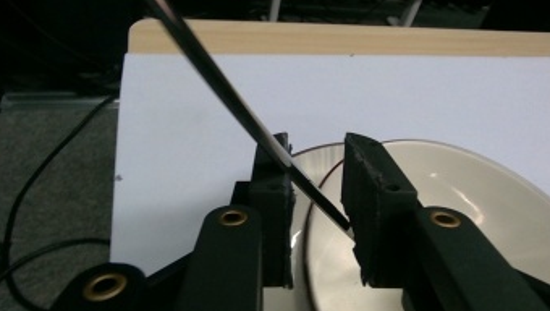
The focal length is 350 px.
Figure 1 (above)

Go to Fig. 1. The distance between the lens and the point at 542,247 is 139mm.
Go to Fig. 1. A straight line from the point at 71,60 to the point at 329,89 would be 1140mm long.
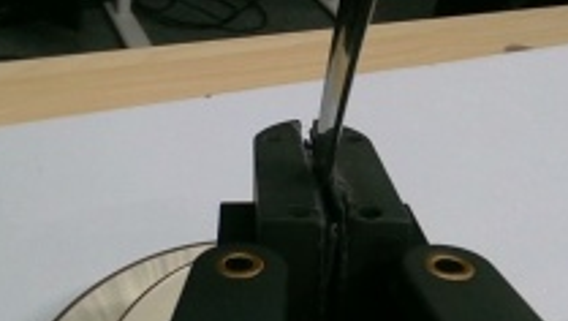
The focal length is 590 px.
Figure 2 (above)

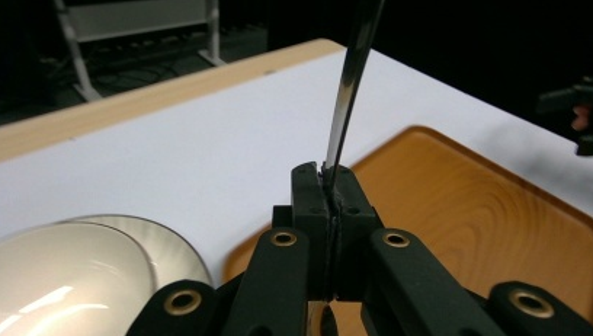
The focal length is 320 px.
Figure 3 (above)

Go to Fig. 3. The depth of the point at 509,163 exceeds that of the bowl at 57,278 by 258mm.
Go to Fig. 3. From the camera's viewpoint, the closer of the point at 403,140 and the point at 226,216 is the point at 226,216.
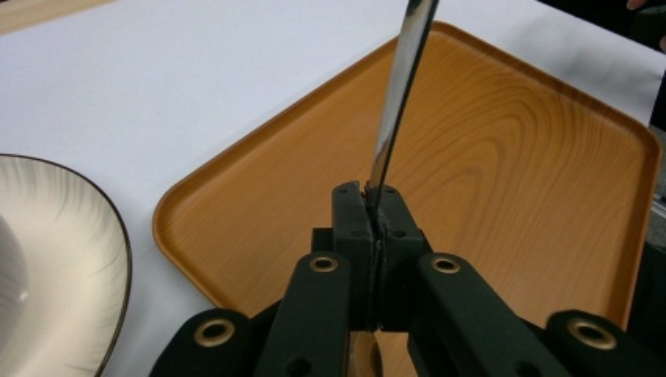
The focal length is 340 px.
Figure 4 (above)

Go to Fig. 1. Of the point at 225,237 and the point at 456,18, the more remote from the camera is the point at 456,18.
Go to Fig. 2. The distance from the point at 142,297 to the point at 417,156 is 255mm.
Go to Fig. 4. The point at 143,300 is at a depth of 189mm.
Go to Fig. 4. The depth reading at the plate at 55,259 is 187mm.
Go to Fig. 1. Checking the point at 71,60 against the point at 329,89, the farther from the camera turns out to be the point at 71,60.
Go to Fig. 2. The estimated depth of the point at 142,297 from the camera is 180mm.
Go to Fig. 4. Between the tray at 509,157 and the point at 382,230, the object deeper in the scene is the tray at 509,157.
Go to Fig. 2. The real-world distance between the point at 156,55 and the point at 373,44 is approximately 199mm.
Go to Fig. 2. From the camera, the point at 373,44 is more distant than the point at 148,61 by 87mm.
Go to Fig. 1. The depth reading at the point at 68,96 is 1164mm.
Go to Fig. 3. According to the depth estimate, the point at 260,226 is 315mm from the camera.
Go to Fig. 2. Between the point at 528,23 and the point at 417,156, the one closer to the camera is the point at 417,156.
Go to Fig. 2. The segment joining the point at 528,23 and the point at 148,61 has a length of 416mm.
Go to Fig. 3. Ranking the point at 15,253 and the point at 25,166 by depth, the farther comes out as the point at 25,166.
